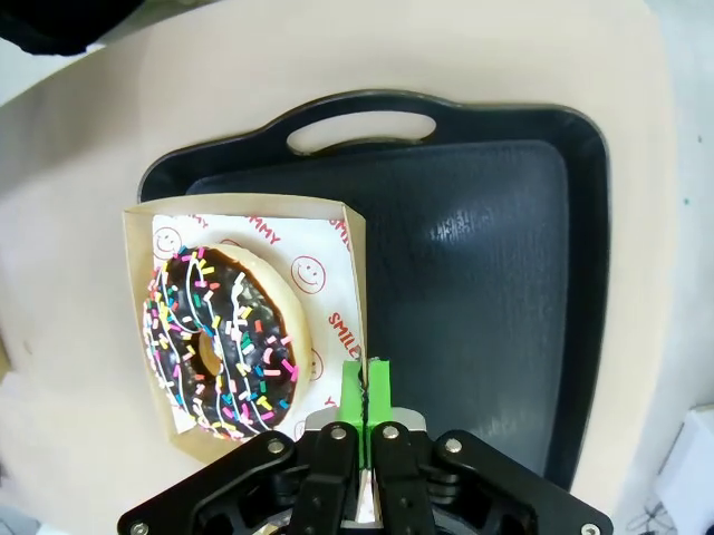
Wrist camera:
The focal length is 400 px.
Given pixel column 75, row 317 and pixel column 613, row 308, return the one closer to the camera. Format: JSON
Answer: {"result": "pixel column 613, row 308"}
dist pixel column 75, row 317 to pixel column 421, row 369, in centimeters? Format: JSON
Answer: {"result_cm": 29.1}
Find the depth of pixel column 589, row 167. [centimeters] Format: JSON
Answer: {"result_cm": 20.8}
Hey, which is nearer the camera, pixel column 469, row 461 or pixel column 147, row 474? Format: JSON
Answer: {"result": "pixel column 469, row 461"}
